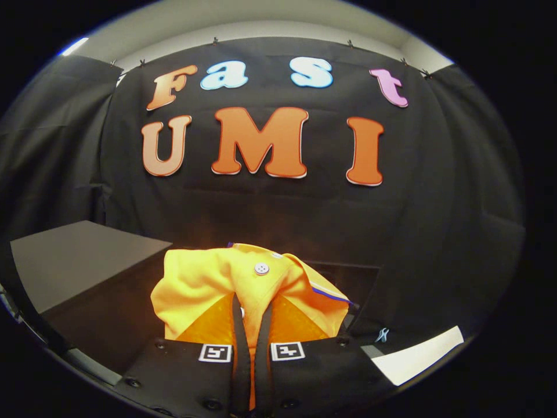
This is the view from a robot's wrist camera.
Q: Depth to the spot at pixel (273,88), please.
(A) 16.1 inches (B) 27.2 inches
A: (B) 27.2 inches
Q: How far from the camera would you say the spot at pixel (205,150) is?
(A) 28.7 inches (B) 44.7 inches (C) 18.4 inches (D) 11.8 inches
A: (A) 28.7 inches
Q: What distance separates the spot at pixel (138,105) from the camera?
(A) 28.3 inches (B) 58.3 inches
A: (A) 28.3 inches
